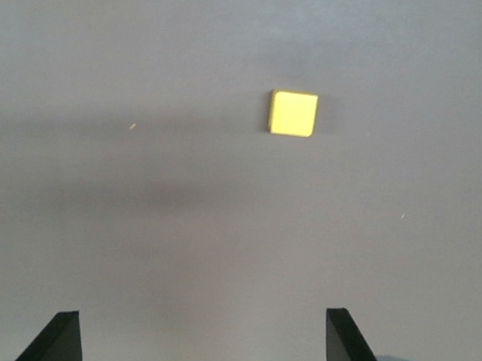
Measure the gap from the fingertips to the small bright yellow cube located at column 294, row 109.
My estimate: 376 mm.
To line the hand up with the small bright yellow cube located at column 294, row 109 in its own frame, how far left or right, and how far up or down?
Move the gripper 91 mm right and 87 mm up.
